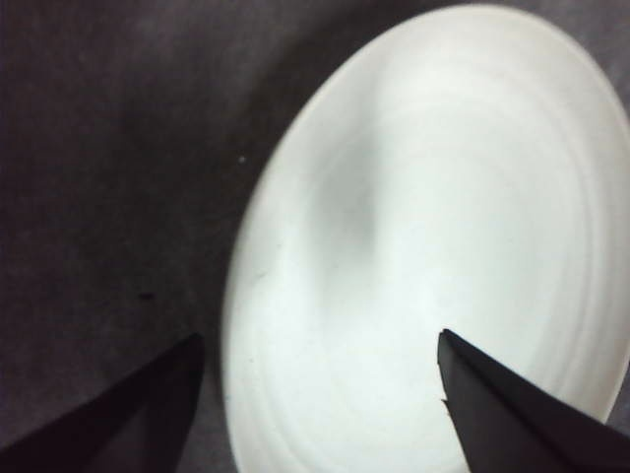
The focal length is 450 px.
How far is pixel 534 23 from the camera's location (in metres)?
0.18

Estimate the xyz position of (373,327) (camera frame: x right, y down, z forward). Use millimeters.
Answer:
(19, 34, 166)

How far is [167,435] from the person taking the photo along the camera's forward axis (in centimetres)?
10.0

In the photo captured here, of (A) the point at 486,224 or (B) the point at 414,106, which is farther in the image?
(A) the point at 486,224

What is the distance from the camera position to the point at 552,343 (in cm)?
22.2

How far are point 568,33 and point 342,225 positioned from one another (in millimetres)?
146

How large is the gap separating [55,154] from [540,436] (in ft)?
0.40

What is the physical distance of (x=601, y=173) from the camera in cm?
22.6

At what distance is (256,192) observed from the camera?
13.9 centimetres

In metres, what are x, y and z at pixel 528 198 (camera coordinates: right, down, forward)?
(0.092, -0.017, 0.201)

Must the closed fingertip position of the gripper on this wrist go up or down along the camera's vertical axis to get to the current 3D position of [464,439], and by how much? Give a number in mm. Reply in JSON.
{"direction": "down", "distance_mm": 18}

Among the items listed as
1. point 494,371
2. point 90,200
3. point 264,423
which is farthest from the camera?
point 264,423

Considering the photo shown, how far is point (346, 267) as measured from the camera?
158 millimetres

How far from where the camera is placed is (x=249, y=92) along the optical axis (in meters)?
0.13

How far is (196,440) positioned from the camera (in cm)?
13.7

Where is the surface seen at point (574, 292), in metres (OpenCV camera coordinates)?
(0.127, 0.028, 0.226)

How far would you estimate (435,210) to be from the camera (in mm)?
175

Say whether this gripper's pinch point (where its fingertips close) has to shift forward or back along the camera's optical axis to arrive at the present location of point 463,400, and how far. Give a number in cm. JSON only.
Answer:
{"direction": "back", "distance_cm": 2.0}

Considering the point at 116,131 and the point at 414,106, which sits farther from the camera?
the point at 414,106

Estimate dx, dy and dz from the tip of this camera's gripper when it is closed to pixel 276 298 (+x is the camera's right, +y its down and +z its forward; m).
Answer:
(-0.016, -0.010, 0.022)

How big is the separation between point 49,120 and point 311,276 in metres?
0.09

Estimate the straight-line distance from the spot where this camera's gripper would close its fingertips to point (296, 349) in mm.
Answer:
31

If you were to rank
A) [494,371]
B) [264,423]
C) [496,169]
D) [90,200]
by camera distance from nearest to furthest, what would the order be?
[494,371], [90,200], [264,423], [496,169]

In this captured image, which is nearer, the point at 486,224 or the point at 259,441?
the point at 259,441

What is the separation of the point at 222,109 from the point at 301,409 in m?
0.10

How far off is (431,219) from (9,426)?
0.484ft

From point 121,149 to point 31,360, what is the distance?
59 millimetres
